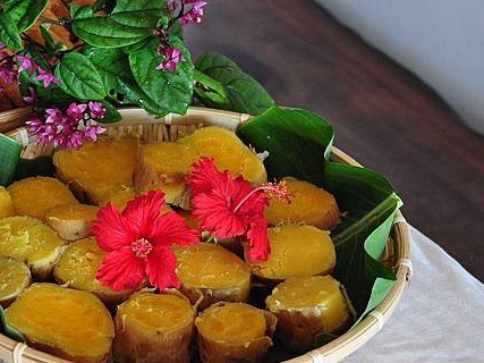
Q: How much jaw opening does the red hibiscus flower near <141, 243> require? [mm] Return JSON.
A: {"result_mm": 85}
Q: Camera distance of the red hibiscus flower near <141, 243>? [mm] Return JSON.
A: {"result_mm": 1038}
